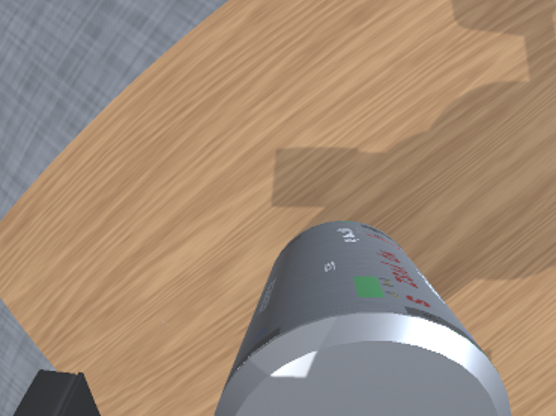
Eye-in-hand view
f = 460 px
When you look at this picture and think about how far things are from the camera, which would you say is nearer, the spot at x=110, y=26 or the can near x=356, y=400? I'd say the can near x=356, y=400.
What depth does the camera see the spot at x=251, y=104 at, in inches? Around 7.7 in.
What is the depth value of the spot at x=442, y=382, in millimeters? About 79 mm.
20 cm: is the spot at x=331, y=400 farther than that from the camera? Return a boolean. false
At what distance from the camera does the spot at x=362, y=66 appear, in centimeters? 19.0 cm, roughly.
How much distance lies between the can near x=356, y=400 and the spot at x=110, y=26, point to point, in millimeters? Best guess: 196 mm.
